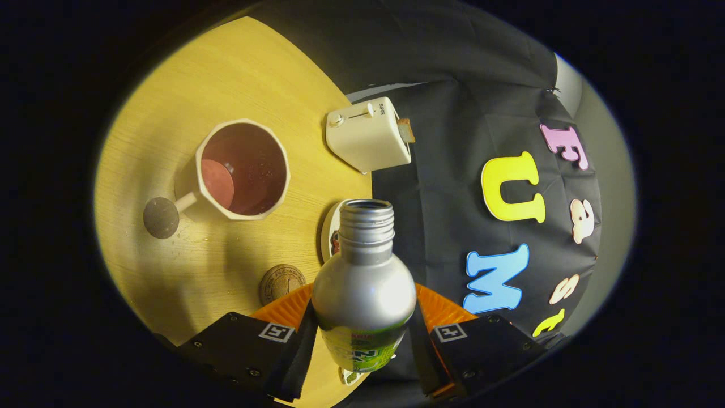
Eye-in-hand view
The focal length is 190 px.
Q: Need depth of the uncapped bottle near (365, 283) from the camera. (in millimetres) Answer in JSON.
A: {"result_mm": 89}
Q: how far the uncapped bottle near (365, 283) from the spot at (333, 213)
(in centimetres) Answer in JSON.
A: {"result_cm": 27}
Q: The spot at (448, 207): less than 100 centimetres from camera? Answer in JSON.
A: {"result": true}
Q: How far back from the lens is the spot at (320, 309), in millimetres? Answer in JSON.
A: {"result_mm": 92}
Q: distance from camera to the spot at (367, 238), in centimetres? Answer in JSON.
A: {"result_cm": 9}
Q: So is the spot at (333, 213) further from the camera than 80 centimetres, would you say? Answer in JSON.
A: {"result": false}
